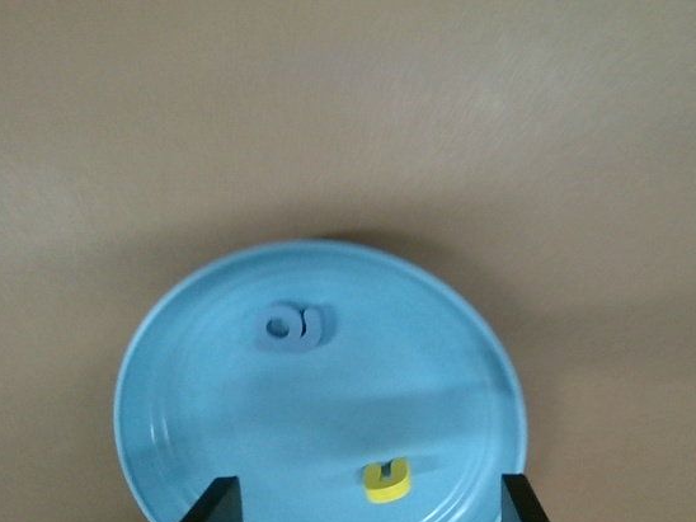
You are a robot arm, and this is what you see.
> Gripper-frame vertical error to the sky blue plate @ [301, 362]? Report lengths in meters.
0.022 up
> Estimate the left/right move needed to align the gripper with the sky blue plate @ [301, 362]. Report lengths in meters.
0.040 left
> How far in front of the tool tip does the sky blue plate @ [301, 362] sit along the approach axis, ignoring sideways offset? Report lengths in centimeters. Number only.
8.8
